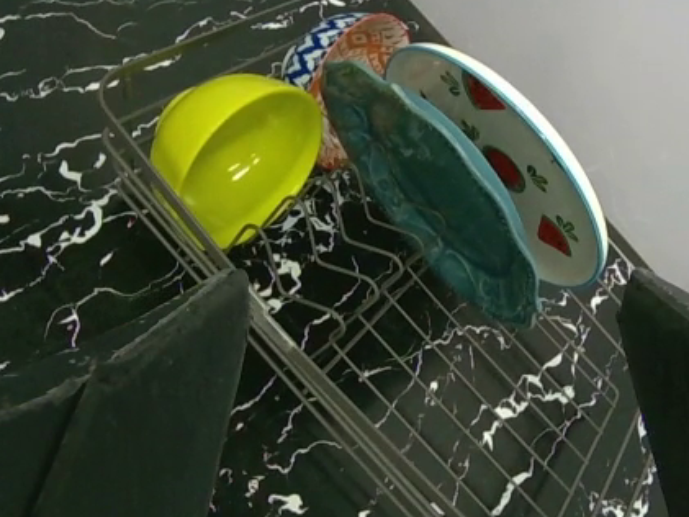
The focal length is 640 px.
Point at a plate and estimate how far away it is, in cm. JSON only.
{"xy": [547, 182], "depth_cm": 41.1}
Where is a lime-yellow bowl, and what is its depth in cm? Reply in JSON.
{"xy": [238, 138], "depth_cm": 39.6}
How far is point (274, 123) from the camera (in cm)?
39.7
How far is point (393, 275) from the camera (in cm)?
49.7
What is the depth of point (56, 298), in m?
0.36
